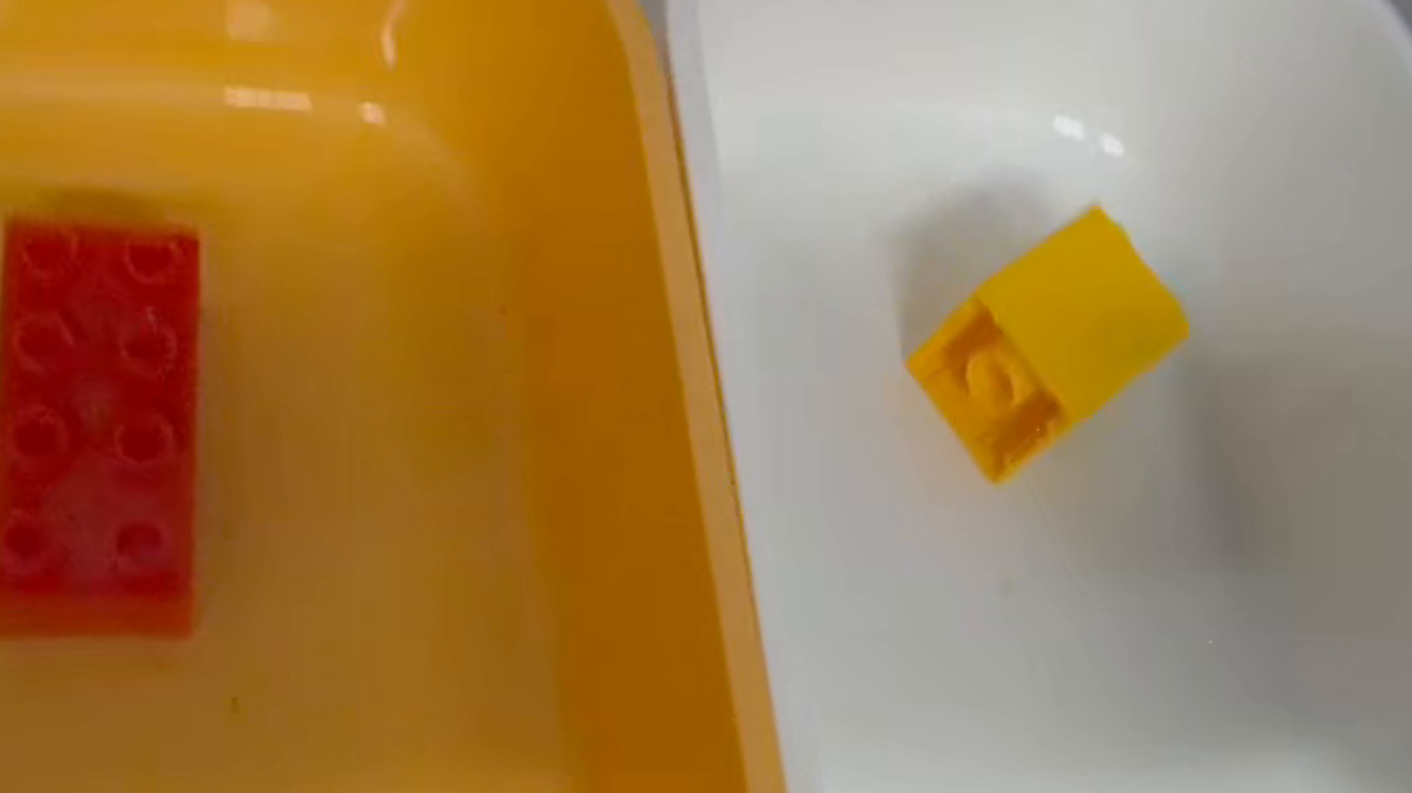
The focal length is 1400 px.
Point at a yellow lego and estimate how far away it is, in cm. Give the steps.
Location: (1073, 317)
Edge pixels: (997, 276), (1096, 409)
Span in the image = sqrt((1096 - 997)^2 + (409 - 276)^2) = 166 px
True span: about 3.1 cm
Distance from the camera = focal length * true span / span in the image = 1400 * 3.1 / 166 = 26.1 cm
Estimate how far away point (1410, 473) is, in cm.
28.0
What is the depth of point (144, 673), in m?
0.235
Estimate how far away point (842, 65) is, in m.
0.301
